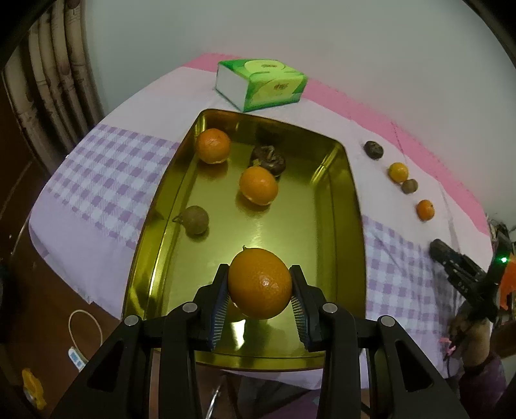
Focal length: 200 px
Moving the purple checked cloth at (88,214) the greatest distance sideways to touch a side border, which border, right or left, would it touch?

Right.

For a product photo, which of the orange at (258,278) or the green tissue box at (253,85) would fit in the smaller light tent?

The orange.

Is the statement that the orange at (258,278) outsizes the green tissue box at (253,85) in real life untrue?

Yes.

